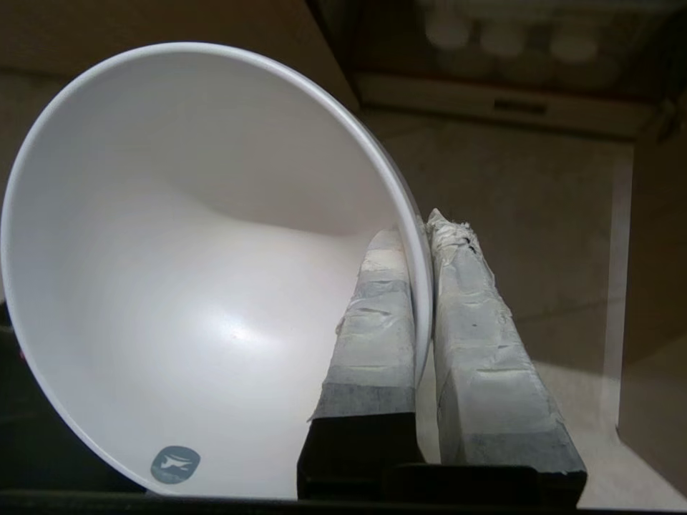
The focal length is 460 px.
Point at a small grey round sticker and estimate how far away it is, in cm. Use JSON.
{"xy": [174, 463], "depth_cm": 13.1}
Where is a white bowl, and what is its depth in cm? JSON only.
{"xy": [206, 188], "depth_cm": 15.1}
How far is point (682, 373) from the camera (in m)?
0.459
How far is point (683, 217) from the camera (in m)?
0.480
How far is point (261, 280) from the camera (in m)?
0.164
